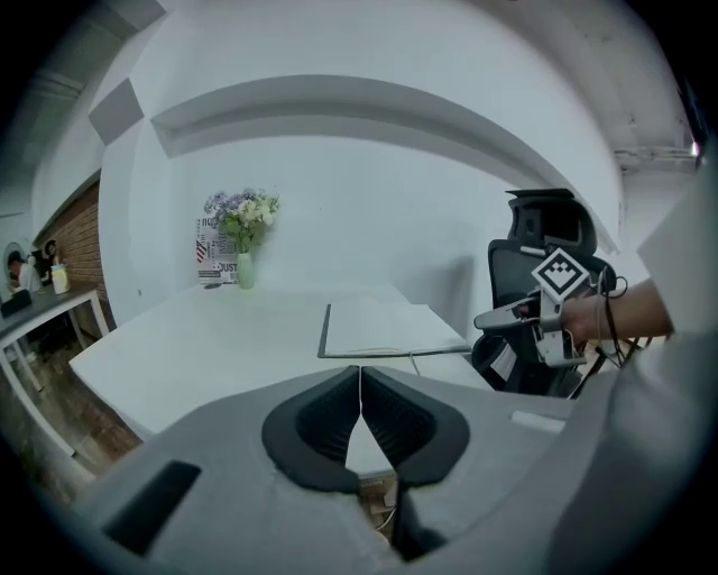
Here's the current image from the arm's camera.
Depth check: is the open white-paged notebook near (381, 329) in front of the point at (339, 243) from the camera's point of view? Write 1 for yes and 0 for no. 1
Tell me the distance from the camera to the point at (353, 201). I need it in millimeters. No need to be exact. roughly 591 millimetres
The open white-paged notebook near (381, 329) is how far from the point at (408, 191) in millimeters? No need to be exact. roughly 547 millimetres
